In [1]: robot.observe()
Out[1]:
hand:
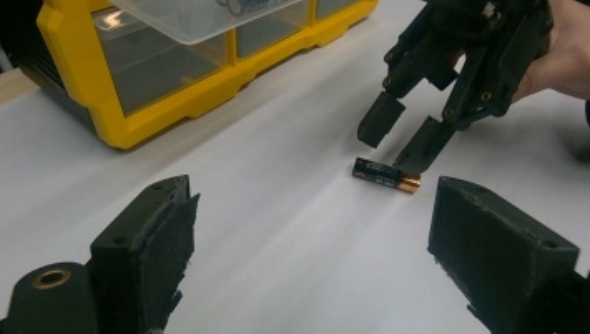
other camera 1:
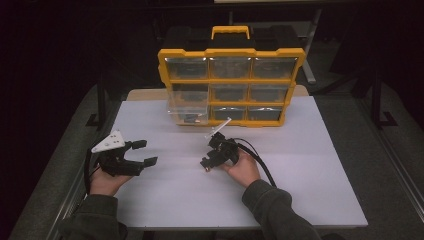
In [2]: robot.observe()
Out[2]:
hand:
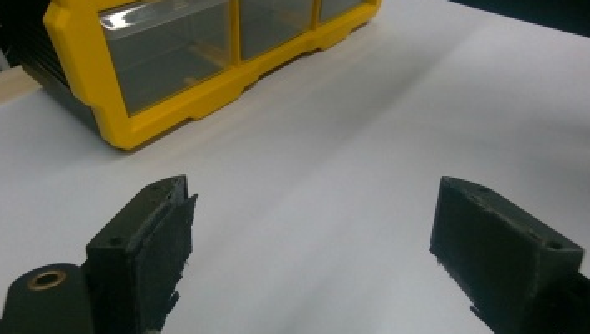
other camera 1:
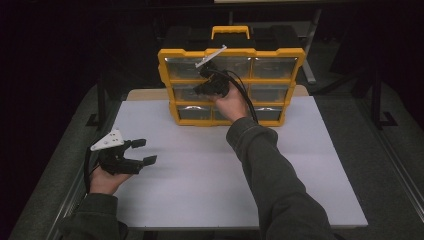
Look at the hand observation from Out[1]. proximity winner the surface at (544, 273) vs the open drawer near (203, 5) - the surface at (544, 273)
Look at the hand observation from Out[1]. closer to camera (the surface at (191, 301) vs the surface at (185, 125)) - the surface at (191, 301)
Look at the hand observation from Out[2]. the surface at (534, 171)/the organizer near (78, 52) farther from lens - the surface at (534, 171)
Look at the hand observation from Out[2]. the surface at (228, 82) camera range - 32.3 centimeters
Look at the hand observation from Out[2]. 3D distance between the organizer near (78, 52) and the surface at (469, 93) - 36.0 centimeters
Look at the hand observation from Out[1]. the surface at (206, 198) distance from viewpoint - 25.5 centimeters
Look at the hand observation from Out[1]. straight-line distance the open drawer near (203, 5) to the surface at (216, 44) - 14.9 centimeters
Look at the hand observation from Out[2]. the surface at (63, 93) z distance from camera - 27.6 centimeters
